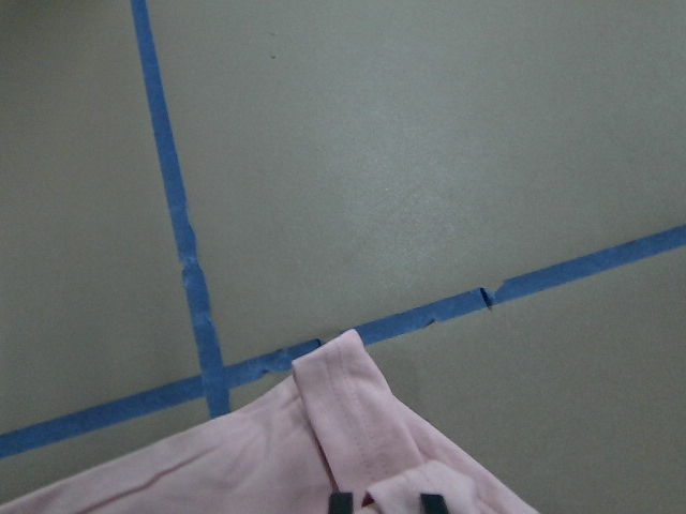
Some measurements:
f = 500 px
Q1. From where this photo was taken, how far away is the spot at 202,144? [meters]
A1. It's 0.276 meters away.

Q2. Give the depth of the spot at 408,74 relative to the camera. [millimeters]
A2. Around 297 millimeters.

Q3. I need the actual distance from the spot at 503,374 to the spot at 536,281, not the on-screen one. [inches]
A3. I get 1.9 inches.

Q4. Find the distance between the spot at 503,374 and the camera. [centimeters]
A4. That's 21.1 centimeters.

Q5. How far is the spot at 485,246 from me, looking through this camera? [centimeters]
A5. Somewhere near 24.0 centimeters.

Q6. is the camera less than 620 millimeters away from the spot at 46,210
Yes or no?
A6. Yes

